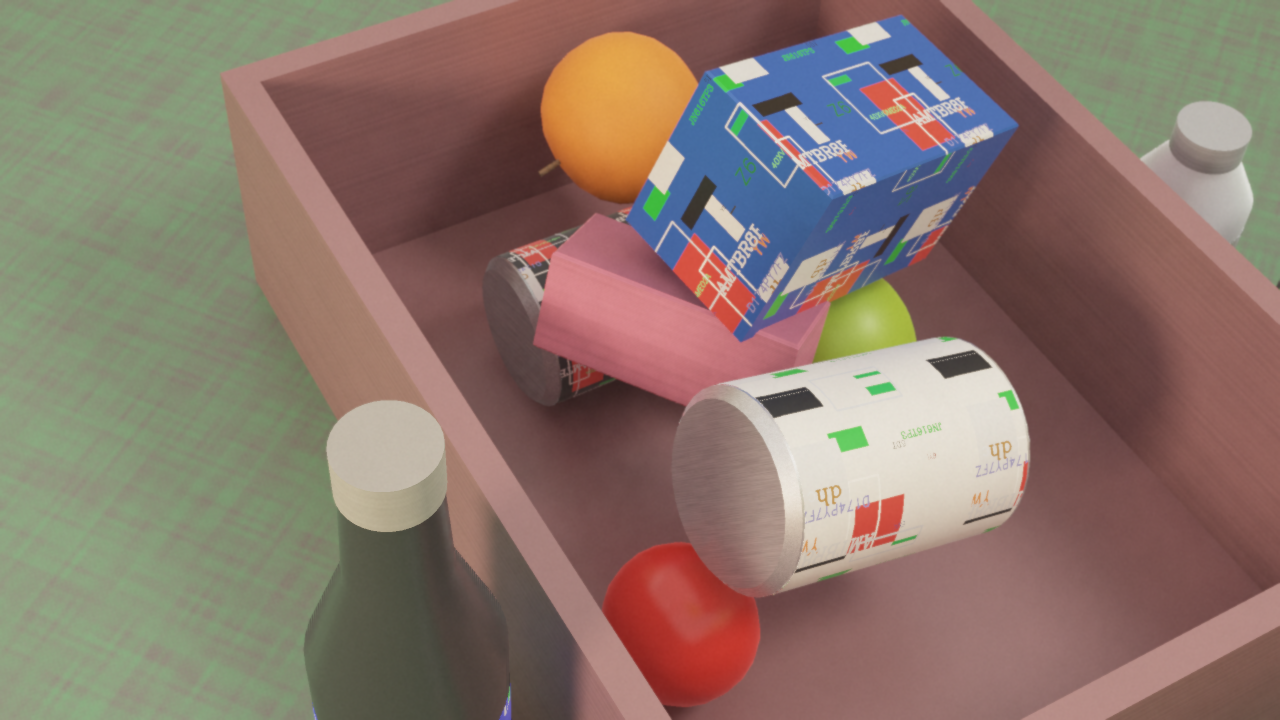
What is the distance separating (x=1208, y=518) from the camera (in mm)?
735

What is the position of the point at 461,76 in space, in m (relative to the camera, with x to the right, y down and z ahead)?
(-0.076, -0.121, 0.775)

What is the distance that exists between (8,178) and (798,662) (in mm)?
440

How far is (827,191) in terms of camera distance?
1.978ft

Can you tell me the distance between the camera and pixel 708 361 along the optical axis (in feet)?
2.19

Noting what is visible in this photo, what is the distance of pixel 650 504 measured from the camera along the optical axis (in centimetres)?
73.7

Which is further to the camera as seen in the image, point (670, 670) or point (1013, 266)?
point (1013, 266)

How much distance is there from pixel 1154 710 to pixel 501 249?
38.1cm

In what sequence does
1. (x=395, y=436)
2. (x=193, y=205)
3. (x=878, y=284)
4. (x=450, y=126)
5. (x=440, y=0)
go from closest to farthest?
(x=395, y=436)
(x=878, y=284)
(x=450, y=126)
(x=193, y=205)
(x=440, y=0)

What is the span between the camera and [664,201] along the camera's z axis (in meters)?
0.65

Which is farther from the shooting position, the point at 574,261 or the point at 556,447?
the point at 556,447

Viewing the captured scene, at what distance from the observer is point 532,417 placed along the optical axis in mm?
764

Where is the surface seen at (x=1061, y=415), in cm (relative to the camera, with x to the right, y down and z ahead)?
(18.1, 2.4, 77.7)

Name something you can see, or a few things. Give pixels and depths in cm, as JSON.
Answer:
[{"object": "block", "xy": [653, 319], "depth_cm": 66.7}, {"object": "can", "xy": [848, 463], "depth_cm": 59.8}]

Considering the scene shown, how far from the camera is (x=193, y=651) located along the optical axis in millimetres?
687

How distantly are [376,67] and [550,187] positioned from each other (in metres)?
0.13

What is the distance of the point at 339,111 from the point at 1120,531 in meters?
0.36

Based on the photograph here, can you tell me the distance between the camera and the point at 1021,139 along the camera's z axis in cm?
75.6
